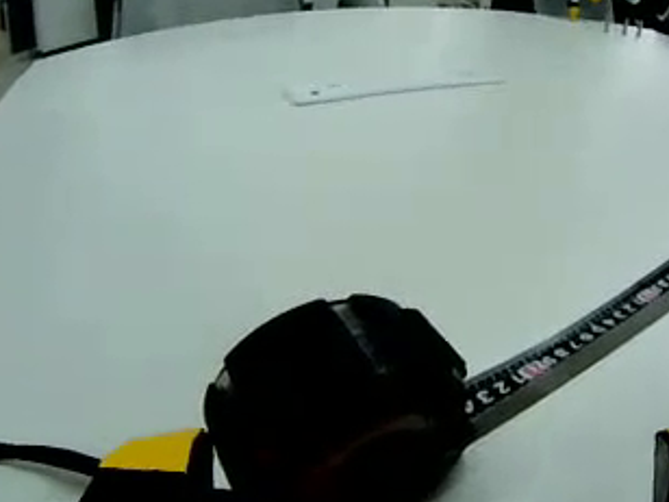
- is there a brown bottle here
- no
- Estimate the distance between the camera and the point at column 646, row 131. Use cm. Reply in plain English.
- It's 47.7 cm away.
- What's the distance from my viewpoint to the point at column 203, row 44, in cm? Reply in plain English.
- Approximately 78.7 cm.
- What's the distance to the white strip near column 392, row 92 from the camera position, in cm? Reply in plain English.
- I'd estimate 54.6 cm.
